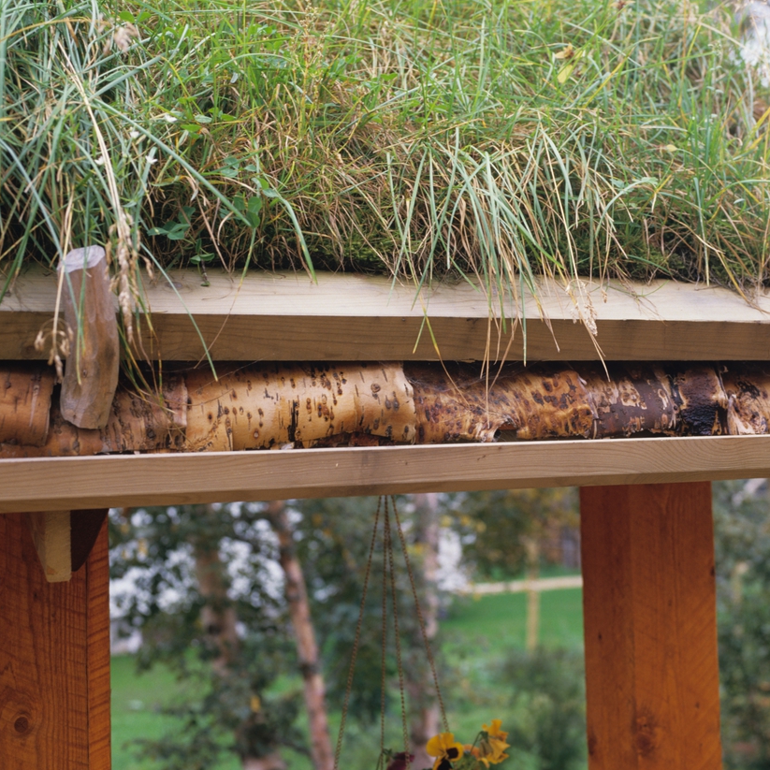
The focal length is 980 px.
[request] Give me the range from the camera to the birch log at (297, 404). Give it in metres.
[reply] Approx. 0.86 metres
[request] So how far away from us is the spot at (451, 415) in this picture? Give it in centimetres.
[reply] Approx. 90 centimetres
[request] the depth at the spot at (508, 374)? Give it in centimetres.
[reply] Approx. 94 centimetres
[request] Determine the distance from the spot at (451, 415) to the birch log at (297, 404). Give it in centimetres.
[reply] Approx. 14 centimetres
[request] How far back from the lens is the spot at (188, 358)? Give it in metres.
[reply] Approx. 0.83 metres
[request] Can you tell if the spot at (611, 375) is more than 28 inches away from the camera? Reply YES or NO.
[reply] YES
